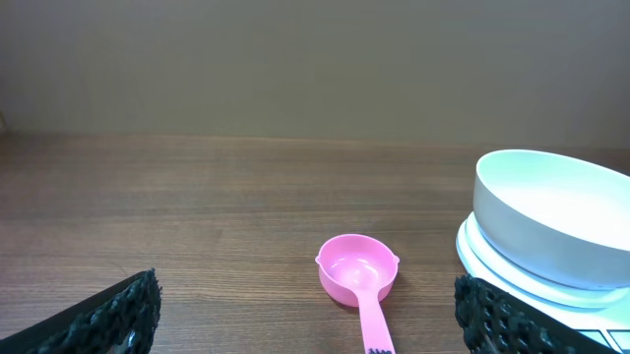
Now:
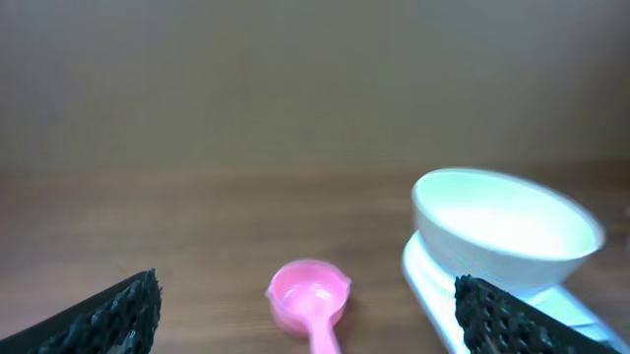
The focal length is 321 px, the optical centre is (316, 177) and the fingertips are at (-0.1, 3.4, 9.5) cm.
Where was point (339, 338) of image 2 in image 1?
[386, 313]
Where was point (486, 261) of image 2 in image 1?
[550, 247]
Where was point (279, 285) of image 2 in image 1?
[325, 257]
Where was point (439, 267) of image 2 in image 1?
[495, 251]
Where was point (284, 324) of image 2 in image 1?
[331, 294]
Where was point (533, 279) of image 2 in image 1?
[606, 271]
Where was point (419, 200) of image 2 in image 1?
[480, 179]
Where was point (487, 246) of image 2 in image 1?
[556, 231]
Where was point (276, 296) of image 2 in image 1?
[322, 267]
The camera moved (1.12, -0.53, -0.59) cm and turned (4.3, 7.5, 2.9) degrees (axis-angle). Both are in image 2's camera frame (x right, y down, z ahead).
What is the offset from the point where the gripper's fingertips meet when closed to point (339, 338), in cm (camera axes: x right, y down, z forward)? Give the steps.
Same point in image 1: (386, 313)
Lens distortion: small, but the shift is too small to rely on once the turn is undone
Depth ≈ 29.2 cm
Right of the camera = (x - centre x) * depth / focal length = (339 - 316) * 29.2 / 321 = 2.1 cm
Down from the camera = (y - centre y) * depth / focal length = (338 - 177) * 29.2 / 321 = 14.6 cm
Offset = (right, down, depth) - fingertips = (2.1, 14.6, 29.2) - (-0.1, 3.4, 9.5) = (2.2, 11.2, 19.7) cm
Would closing now pinch that exact spot? no
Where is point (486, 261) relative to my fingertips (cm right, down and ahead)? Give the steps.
Same point in image 1: (550, 247)
Lens distortion: small, but the shift is too small to rely on once the turn is undone
Depth ≈ 27.1 cm
Right of the camera ≈ 14.6 cm
Down from the camera ≈ 7.1 cm
Offset = (right, down, depth) - fingertips = (14.6, 7.1, 27.1) - (-0.1, 3.4, 9.5) = (14.7, 3.7, 17.6) cm
Would closing now pinch that exact spot? no
